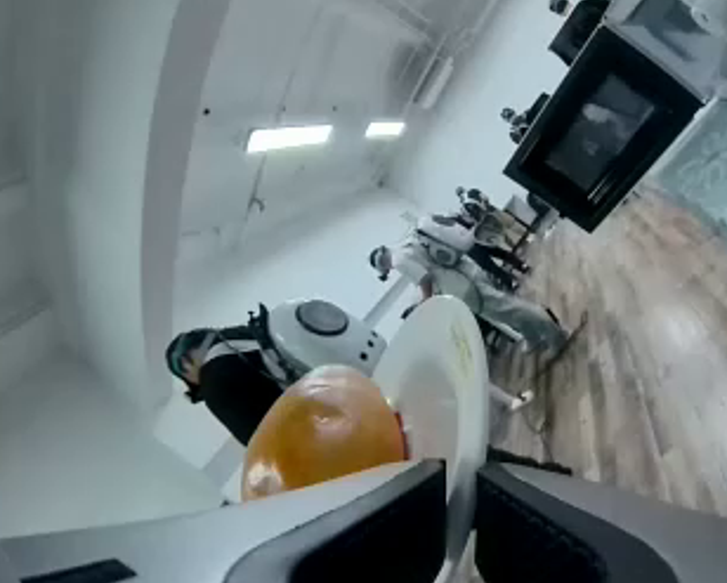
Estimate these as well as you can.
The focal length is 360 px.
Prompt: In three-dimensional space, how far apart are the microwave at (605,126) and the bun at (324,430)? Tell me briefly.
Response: Looks like 71 centimeters.

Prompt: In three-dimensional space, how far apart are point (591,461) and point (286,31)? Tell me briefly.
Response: Looks like 400 centimeters.

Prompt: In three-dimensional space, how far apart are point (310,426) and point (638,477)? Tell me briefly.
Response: Looks like 143 centimeters.

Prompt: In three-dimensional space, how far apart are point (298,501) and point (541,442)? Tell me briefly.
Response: Looks like 216 centimeters.

